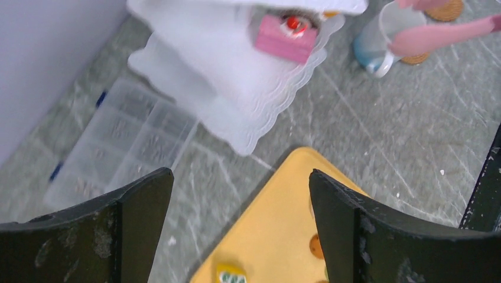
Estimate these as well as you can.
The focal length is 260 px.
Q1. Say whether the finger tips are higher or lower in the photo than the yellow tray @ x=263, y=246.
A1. Higher

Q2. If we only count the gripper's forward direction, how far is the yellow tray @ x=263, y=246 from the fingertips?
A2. 5 cm

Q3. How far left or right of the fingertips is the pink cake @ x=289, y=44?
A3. 5 cm right

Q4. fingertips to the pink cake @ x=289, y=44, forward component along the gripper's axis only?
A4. 20 cm

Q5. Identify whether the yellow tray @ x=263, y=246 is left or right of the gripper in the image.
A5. Right

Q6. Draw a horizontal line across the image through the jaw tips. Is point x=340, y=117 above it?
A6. Yes

